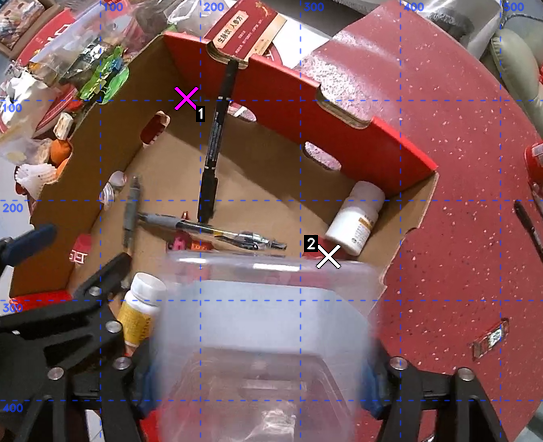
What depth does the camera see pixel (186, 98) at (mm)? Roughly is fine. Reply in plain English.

Around 237 mm.

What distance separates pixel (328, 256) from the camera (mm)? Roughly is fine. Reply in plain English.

The depth is 205 mm.

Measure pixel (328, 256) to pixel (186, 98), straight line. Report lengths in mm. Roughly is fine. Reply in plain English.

Estimated: 217 mm.

